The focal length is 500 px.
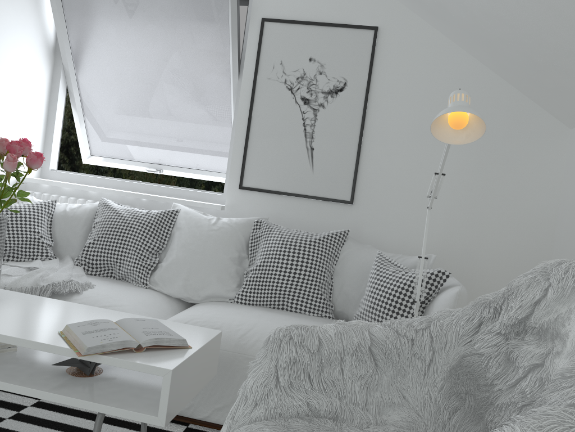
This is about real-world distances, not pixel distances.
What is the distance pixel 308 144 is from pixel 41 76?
1.92 metres

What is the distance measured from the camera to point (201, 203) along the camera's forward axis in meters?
3.12

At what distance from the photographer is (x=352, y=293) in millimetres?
2492

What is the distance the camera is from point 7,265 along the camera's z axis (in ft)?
8.28

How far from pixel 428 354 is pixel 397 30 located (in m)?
2.22

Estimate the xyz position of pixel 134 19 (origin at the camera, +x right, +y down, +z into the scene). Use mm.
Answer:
(-1003, -1286, 3263)

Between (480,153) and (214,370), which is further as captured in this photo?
(480,153)

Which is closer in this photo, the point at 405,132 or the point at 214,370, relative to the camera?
the point at 214,370

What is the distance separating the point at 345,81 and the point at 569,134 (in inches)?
51.4

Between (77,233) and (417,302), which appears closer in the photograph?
(417,302)

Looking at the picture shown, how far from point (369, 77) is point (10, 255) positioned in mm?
2236

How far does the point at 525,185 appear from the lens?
2850mm

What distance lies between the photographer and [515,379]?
1151 mm

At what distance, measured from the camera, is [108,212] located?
284 centimetres

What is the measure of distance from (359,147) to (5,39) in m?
2.26

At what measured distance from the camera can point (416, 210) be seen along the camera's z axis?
2.96 m

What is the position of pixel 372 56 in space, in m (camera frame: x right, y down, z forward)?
(0.51, -0.95, 2.98)

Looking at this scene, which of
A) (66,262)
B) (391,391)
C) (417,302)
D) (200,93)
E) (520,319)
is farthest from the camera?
(200,93)

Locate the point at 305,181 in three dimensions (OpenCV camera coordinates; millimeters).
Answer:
(112, -209, 3063)

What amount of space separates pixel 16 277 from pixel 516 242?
8.72 feet

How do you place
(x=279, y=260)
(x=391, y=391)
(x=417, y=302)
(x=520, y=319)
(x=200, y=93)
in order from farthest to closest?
1. (x=200, y=93)
2. (x=279, y=260)
3. (x=417, y=302)
4. (x=391, y=391)
5. (x=520, y=319)

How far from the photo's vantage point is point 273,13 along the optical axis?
3099 millimetres

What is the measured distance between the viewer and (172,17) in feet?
10.5
